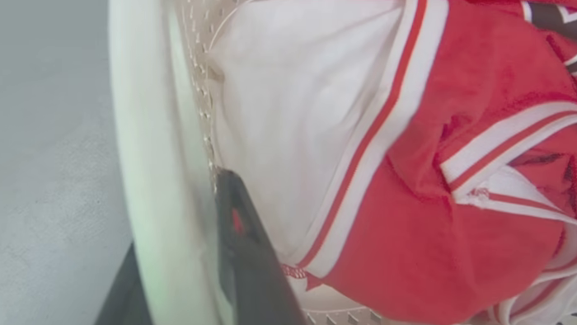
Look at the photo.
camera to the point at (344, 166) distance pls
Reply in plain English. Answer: About 0.21 metres from the camera.
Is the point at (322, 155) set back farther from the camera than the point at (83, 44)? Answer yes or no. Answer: no
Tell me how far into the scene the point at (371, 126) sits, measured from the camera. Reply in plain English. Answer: Somewhere near 0.21 metres.
